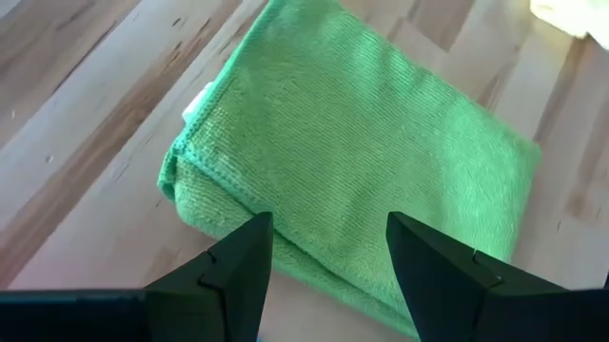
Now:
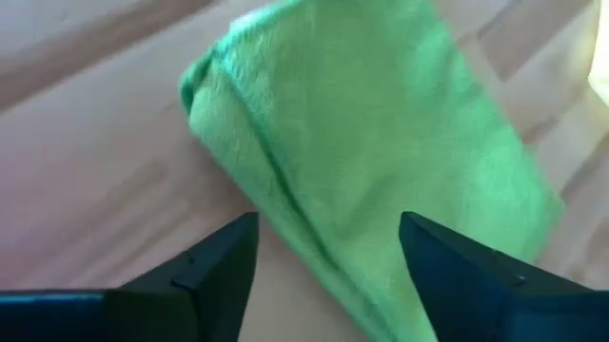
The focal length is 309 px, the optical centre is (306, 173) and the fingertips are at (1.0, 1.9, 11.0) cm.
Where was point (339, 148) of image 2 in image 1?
[312, 179]
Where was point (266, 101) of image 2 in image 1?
[234, 172]
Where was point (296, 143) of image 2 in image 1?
[273, 194]
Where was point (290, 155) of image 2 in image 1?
[271, 206]
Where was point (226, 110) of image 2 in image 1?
[203, 194]
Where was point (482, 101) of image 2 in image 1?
[431, 81]
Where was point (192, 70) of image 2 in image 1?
[164, 171]
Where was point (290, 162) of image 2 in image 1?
[274, 212]
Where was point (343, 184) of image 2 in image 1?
[326, 209]
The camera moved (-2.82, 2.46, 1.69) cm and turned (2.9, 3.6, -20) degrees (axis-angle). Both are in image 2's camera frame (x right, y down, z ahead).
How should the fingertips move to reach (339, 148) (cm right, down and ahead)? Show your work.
Match in image 1: (312, 179)
Lens distortion: small
Corrected for the turn = (312, 179) rotated by (-2.9, -3.6, 20) degrees = (288, 193)
Shift in x = 288 - 339 = -51 px
Pixels from centre = 288 - 306 = -18 px
Depth = (focal length * move right - pixels from centre * move ahead) / shift = (309 * (-2.82) - (-18) * 1.69) / (-51) = (-871.38 - (-30.42)) / (-51) = -840.96 / (-51) = 16.5 cm
Right of the camera = (x - centre x) * depth / focal length = (339 - 306) * 16.5 / 309 = 1.8 cm
Down from the camera = (y - centre y) * depth / focal length = (148 - 173) * 16.5 / 309 = -1.3 cm
Offset = (right, down, depth) - fingertips = (1.8, -1.3, 16.5) - (1.0, 1.9, 11.0) = (0.8, -3.2, 5.5) cm
Between the fingers? no
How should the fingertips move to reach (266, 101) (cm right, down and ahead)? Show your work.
Match in image 1: (234, 172)
Lens distortion: small
Corrected for the turn = (234, 172) rotated by (-2.9, -3.6, 20) degrees = (216, 159)
Shift in y = 159 - 101 = 58 px
Pixels from centre = 159 - 173 = -14 px
Depth = (focal length * move down - pixels from centre * move ahead) / shift = (309 * 2.46 - (-14) * 1.69) / 58 = (760.14 - (-23.66)) / 58 = 783.8 / 58 = 13.5 cm
Right of the camera = (x - centre x) * depth / focal length = (266 - 306) * 13.5 / 309 = -1.7 cm
Down from the camera = (y - centre y) * depth / focal length = (101 - 173) * 13.5 / 309 = -3.1 cm
Offset = (right, down, depth) - fingertips = (-1.7, -3.1, 13.5) - (1.0, 1.9, 11.0) = (-2.7, -5.0, 2.5) cm
Between the fingers? no
